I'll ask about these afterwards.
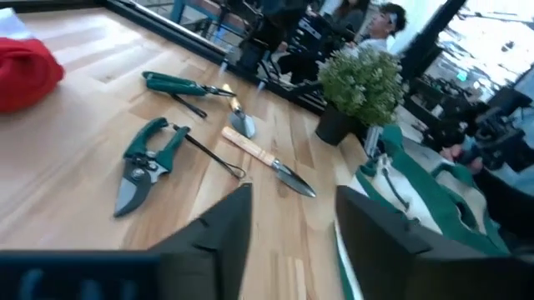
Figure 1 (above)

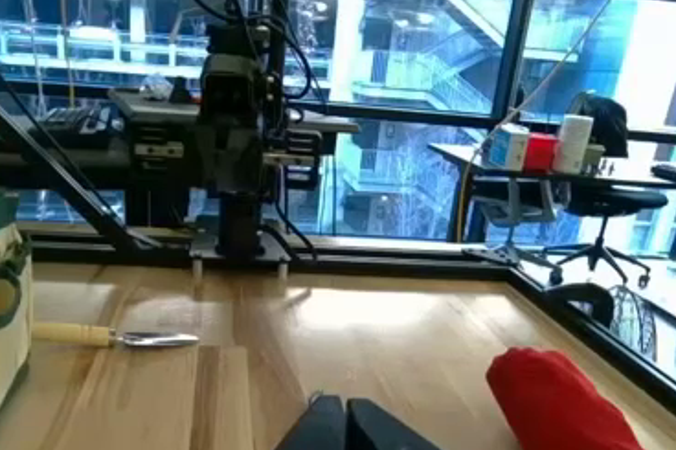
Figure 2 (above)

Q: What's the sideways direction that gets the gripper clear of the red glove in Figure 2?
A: Left
